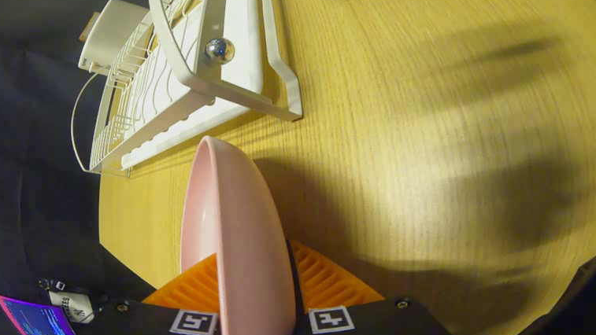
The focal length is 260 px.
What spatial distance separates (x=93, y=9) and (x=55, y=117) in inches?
21.30

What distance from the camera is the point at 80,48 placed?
0.643 metres

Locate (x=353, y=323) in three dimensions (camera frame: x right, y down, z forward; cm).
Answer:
(1.9, 5.6, 6.5)

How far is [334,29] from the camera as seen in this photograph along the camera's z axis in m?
0.167

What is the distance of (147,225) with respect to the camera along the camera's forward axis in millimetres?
322

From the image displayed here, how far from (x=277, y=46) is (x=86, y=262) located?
1.203m

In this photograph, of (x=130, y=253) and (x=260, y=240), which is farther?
(x=130, y=253)

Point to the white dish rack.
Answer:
(194,62)

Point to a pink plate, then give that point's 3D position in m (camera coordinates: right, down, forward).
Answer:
[236,242], at (-0.021, 0.030, 0.085)

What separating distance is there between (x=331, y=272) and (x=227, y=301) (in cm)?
5.2

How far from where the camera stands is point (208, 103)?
0.135m

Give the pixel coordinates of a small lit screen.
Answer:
(35,322)

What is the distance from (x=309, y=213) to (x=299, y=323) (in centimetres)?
9.3

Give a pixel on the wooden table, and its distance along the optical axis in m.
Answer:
(446,109), 0.115 m

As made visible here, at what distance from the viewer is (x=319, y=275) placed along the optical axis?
10.4 centimetres

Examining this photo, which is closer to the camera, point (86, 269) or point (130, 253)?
point (130, 253)

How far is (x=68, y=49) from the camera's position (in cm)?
62.0

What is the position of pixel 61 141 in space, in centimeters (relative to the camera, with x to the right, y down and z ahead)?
(-95.6, -9.0, 71.8)

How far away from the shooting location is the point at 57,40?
540 mm

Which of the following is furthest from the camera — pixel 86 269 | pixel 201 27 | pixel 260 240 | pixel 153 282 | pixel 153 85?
pixel 86 269

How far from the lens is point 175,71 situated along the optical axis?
0.108 m
